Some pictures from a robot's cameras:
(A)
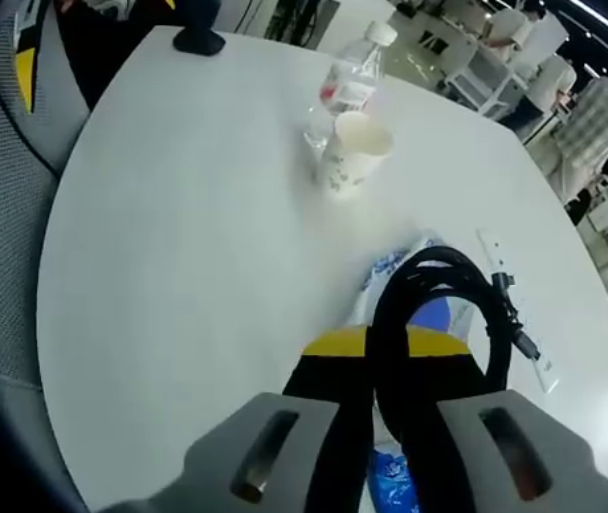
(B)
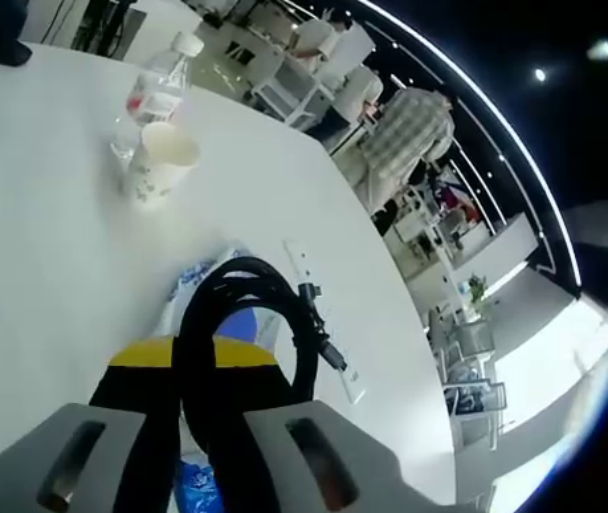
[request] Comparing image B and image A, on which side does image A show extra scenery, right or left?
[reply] left
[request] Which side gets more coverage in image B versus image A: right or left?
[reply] right
